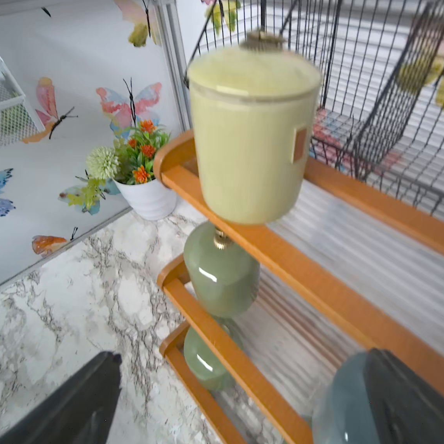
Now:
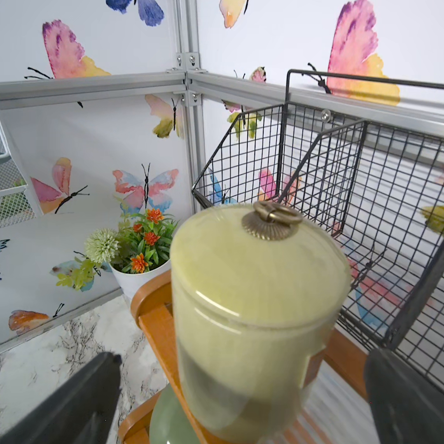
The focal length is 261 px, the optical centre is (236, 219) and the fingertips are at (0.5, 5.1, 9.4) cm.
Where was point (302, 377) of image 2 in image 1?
[292, 149]
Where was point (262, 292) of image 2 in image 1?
[261, 78]
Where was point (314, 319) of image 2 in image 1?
[298, 94]
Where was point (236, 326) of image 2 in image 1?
[245, 103]
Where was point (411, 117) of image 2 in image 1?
out of view
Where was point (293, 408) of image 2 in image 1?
[289, 191]
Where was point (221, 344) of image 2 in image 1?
[235, 126]
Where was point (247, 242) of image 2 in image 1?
[245, 54]
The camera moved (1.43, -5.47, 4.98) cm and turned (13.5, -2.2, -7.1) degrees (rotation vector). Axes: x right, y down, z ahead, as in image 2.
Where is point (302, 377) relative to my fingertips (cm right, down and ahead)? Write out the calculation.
In image 1: (292, 149)
Lens distortion: small, but non-square pixels can throw off triangulation
Depth by eye ~ 10.1 cm
Right of the camera ~ 2.6 cm
Down from the camera ~ 5.7 cm
Offset = (right, down, depth) - fingertips = (2.6, 5.7, 10.1) - (0.5, 5.1, 9.4) = (2.1, 0.6, 0.7) cm
Is that point where the fingertips would close? maybe
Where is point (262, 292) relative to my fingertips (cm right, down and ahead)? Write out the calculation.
In image 1: (261, 78)
Lens distortion: small, but non-square pixels can throw off triangulation
Depth by eye ~ 9.1 cm
Right of the camera ~ 0.9 cm
Down from the camera ~ 2.4 cm
Offset = (right, down, depth) - fingertips = (0.9, 2.4, 9.1) - (0.5, 5.1, 9.4) = (0.4, -2.7, -0.3) cm
Is that point where the fingertips would close? no
